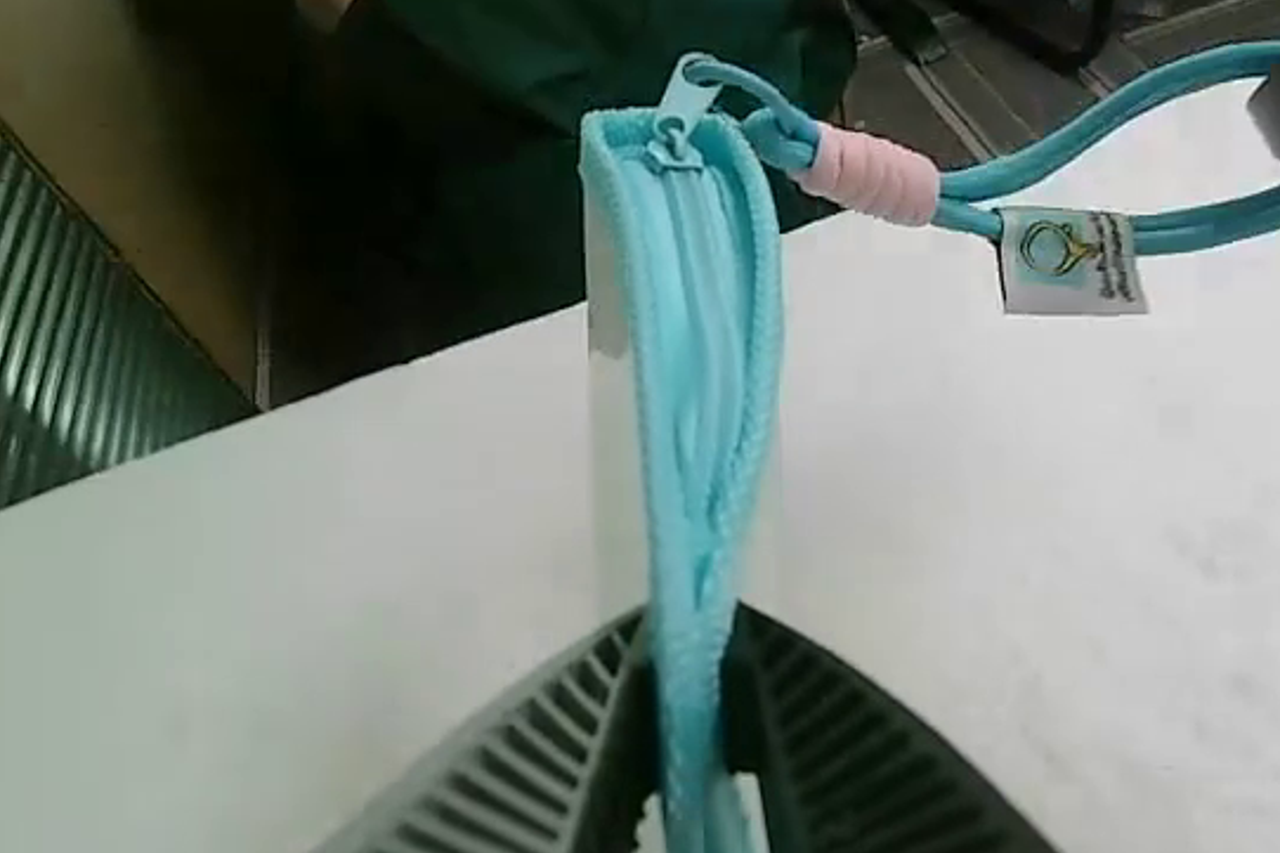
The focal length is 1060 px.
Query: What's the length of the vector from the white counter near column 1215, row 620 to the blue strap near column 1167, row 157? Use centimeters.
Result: 25.8 centimeters
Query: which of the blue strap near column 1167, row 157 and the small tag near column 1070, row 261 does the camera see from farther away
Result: The blue strap
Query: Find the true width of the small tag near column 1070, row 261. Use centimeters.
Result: 3.1 centimeters
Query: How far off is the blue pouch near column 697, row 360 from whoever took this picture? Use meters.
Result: 0.141 meters
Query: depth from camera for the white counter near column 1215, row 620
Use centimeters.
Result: 37.6 centimeters
